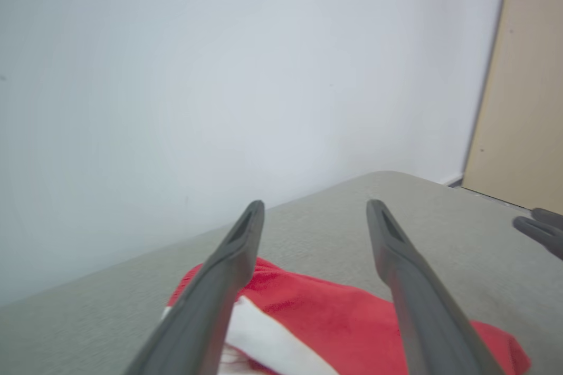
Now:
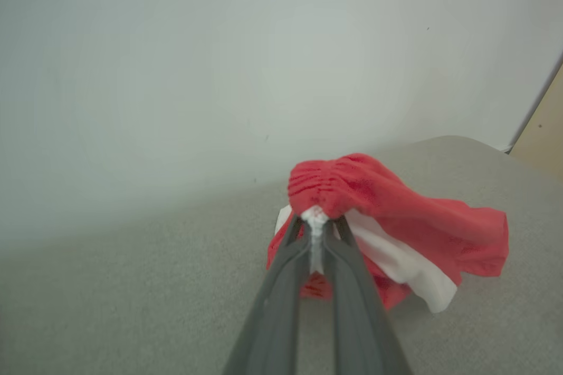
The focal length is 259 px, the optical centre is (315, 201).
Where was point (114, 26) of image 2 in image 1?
[31, 108]
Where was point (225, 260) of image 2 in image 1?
[113, 295]
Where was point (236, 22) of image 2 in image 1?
[143, 90]
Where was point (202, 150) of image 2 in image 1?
[131, 203]
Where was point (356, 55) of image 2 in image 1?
[268, 100]
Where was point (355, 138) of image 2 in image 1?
[290, 172]
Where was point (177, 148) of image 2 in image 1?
[105, 205]
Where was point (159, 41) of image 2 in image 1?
[73, 114]
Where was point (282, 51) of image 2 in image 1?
[192, 106]
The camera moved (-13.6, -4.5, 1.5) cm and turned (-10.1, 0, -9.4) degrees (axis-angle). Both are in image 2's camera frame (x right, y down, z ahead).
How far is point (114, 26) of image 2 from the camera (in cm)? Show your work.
Match in image 1: (31, 108)
Lens distortion: too large to triangulate
Estimated depth: about 30.0 cm
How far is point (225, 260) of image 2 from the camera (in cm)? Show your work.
Match in image 1: (113, 295)
Lens distortion: too large to triangulate
Estimated depth: about 26.8 cm
